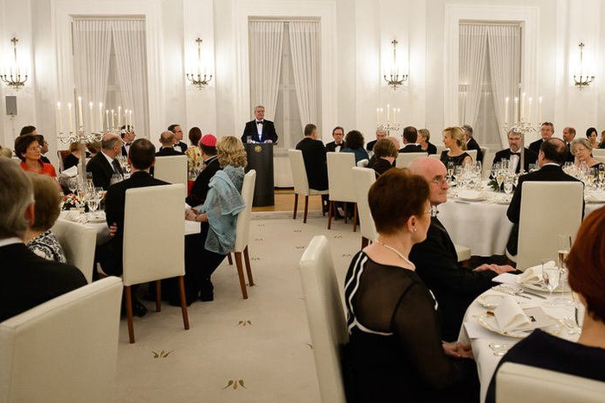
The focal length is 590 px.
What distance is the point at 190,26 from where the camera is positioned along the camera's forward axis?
10999mm

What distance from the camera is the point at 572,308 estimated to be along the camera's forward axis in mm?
2384

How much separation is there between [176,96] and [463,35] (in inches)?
231

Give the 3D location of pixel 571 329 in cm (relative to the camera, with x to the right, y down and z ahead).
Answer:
(100, 47, 215)

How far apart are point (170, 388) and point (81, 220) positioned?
70.2 inches

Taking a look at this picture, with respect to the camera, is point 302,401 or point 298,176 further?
point 298,176

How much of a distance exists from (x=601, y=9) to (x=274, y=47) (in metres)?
6.73

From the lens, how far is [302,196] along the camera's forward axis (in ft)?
36.6

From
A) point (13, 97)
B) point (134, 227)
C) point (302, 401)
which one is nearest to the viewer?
point (302, 401)

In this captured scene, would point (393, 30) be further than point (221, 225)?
Yes

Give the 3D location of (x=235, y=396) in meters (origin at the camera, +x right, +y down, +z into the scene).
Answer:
(-0.39, 1.16, 3.63)

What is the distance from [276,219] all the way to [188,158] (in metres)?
1.67

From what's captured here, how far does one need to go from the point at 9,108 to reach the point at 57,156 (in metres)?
1.21

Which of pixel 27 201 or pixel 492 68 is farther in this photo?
pixel 492 68

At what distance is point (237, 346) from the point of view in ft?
14.4

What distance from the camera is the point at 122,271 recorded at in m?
4.69

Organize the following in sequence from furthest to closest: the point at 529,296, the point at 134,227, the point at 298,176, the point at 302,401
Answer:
the point at 298,176
the point at 134,227
the point at 302,401
the point at 529,296

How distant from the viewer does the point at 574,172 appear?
6.05 m

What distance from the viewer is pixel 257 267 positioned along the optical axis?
254 inches

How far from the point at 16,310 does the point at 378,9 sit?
10.5 meters

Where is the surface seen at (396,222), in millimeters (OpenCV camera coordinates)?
(361, 81, 2247)

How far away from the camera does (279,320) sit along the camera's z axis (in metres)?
4.87

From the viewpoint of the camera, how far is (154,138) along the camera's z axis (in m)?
11.5
